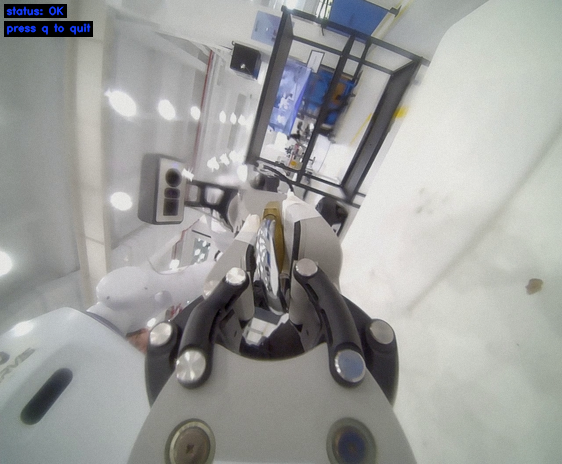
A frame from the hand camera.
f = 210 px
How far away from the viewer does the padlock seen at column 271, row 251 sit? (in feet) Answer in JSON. {"result_ft": 0.3}
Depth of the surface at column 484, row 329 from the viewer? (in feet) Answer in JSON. {"result_ft": 0.6}
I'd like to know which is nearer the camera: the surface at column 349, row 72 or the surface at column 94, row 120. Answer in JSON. {"result": "surface at column 94, row 120"}
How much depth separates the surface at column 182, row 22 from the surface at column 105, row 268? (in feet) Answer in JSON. {"result_ft": 3.0}
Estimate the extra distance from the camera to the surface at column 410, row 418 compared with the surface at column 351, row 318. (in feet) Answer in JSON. {"result_ft": 0.5}
